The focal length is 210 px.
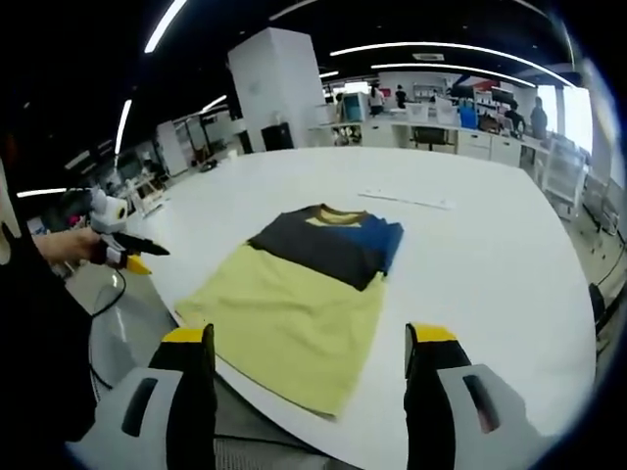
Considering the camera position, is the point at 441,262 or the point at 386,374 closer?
the point at 386,374

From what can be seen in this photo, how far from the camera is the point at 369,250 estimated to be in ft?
1.260

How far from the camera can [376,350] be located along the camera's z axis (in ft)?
0.774

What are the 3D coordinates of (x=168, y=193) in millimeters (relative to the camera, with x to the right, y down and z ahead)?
(-1120, -336, 1346)

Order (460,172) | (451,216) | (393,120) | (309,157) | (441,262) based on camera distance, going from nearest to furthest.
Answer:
1. (441,262)
2. (451,216)
3. (460,172)
4. (309,157)
5. (393,120)

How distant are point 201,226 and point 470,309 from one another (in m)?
0.779

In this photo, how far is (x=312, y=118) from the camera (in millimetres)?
2721

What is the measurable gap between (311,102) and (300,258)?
10.566ft

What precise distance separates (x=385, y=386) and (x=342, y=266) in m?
0.223

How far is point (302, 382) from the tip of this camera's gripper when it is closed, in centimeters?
16.2

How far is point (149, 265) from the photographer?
53.0 centimetres

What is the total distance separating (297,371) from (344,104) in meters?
2.753

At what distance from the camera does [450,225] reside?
1.323 feet

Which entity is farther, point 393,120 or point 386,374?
point 393,120

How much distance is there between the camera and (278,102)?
2561 millimetres

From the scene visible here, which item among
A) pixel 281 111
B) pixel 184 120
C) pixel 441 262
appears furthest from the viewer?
pixel 184 120

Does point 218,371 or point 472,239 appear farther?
point 472,239

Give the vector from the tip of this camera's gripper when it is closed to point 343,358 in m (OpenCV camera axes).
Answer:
(0.033, 0.106, 0.109)

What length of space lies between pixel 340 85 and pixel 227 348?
6870 millimetres

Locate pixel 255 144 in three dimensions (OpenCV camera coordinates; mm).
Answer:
(-943, -1588, 3278)

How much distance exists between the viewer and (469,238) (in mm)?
354

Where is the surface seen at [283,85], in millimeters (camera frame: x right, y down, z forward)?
(-365, -2113, 2351)

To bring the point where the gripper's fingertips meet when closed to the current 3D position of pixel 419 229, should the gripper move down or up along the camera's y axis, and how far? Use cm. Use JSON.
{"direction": "up", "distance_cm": 6.9}

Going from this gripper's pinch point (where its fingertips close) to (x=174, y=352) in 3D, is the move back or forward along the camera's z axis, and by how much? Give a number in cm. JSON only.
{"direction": "back", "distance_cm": 5.8}

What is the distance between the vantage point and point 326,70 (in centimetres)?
493.0

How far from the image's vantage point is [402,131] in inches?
89.69

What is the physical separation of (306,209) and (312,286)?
27.8 cm
